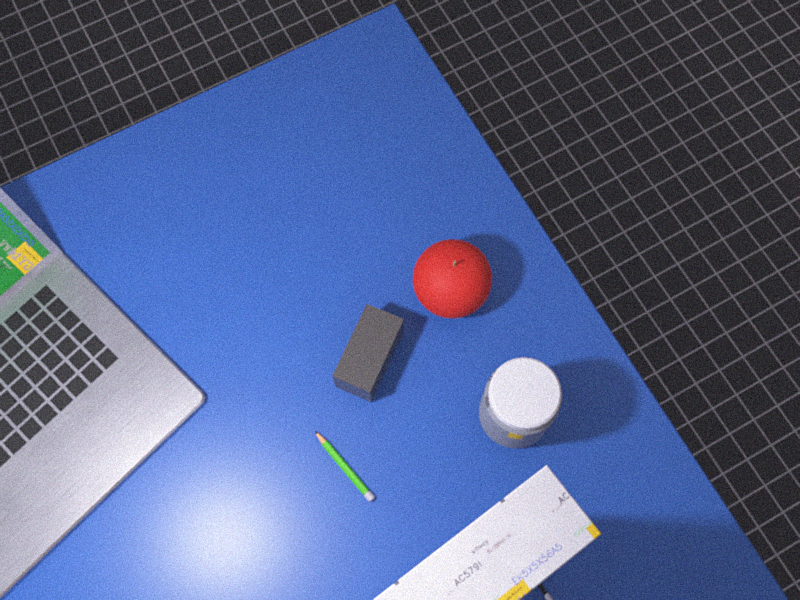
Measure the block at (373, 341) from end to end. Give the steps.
True size ≈ 8.3 cm
Endpoints: (350, 392), (387, 312)
Size in the image = √((387 − 350)² + (392 − 312)²) = 88 px
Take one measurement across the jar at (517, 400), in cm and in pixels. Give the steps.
True size ≈ 6.5 cm
Endpoints: (489, 379), (549, 425)
Size in the image = √((549 − 489)² + (425 − 379)²) = 76 px
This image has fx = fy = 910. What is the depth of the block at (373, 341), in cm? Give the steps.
Distance = focal length × true size ÷ size in the image = 910 × 8.3 ÷ 88 = 85.8 cm
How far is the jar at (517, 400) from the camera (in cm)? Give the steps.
Distance = focal length × true size ÷ size in the image = 910 × 6.5 ÷ 76 = 77.8 cm
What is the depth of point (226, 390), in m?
0.895
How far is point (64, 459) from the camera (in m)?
0.862
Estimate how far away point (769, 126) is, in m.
1.777
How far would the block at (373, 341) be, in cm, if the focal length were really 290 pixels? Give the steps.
Distance = focal length × true size ÷ size in the image = 290 × 8.3 ÷ 88 = 27.4 cm
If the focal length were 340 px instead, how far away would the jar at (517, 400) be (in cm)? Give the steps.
Distance = focal length × true size ÷ size in the image = 340 × 6.5 ÷ 76 = 29.1 cm
